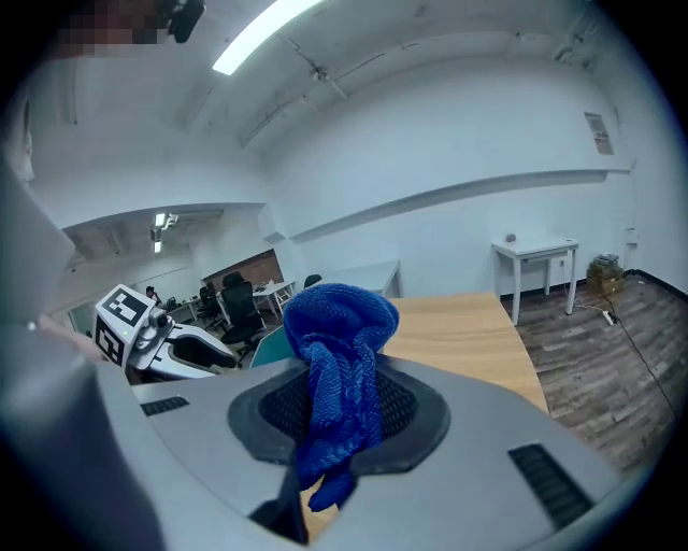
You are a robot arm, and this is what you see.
Q: What depth would a depth sensor at the camera report for the bright blue knitted cloth at (342, 323)?
A: 0.09 m.
Q: What depth would a depth sensor at the camera report for pixel (342, 236)?
A: 2.38 m.
Q: What depth would a depth sensor at the camera report for pixel (307, 186)?
A: 2.25 m.
Q: What depth would a depth sensor at the camera report for pixel (474, 306)?
A: 0.62 m.
Q: What depth would a depth sensor at the camera report for pixel (278, 164)?
A: 2.32 m.
Q: What depth would a depth sensor at the camera report for pixel (229, 268)?
A: 3.97 m.
Q: Report the point-to-point distance between pixel (474, 306) and the bright blue knitted cloth at (342, 323).
A: 0.83 m.
